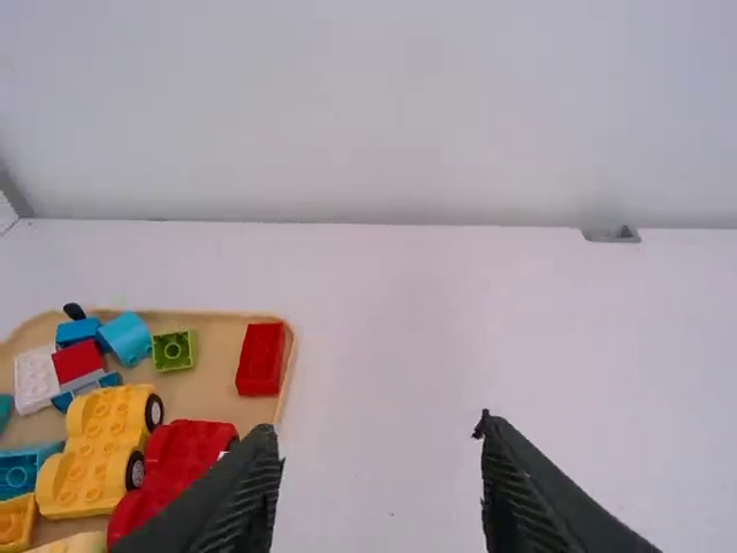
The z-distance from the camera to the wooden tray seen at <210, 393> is 0.376 meters.
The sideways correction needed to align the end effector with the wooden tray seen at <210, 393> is 0.142 meters to the left.
